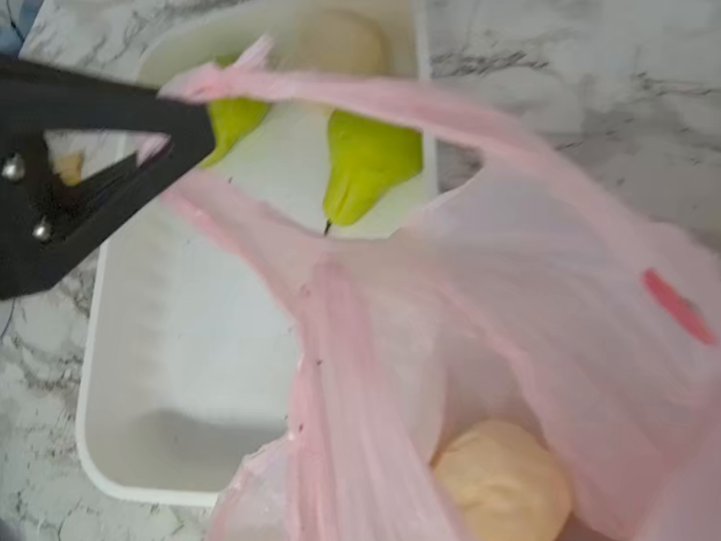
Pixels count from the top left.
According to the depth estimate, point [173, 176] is 0.191 m from the camera.
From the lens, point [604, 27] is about 0.462 m away.
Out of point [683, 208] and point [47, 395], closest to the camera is point [683, 208].
